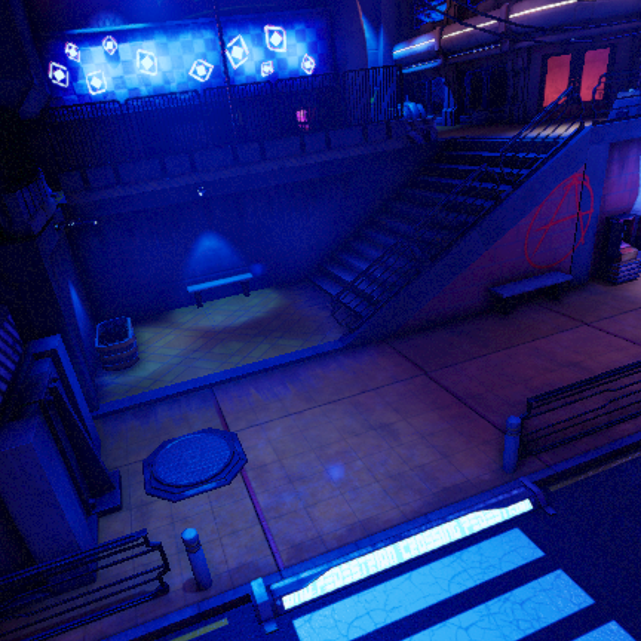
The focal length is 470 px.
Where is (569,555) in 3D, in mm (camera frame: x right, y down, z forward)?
(3613, 3465, 6941)

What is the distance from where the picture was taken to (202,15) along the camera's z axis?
21.3 metres

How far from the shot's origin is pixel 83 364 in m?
11.1

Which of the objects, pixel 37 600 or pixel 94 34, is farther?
pixel 94 34

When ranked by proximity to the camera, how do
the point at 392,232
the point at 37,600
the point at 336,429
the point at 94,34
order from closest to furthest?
1. the point at 37,600
2. the point at 336,429
3. the point at 392,232
4. the point at 94,34

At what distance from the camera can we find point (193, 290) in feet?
56.1

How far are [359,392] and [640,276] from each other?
10682mm

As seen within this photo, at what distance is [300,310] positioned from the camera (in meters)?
16.2

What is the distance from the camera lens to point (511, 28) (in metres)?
22.2

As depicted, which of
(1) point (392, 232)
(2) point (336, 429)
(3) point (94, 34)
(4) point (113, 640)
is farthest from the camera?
(3) point (94, 34)

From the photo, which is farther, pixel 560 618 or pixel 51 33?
pixel 51 33

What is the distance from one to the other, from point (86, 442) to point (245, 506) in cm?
306

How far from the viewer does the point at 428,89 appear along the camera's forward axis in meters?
30.1

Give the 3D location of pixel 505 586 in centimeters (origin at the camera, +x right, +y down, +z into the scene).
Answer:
(257, 375, 655)

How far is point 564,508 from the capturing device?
7.77 m

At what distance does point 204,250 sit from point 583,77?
60.0 ft

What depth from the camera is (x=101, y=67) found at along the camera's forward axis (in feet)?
64.9

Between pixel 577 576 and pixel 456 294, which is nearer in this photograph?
pixel 577 576

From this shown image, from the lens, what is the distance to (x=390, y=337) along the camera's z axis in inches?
543

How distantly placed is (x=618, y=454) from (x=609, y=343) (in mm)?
4312

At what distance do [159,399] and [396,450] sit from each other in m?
6.13

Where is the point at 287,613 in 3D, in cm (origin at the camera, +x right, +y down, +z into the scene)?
(-48, 415, 638)

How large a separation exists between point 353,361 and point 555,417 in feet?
16.2
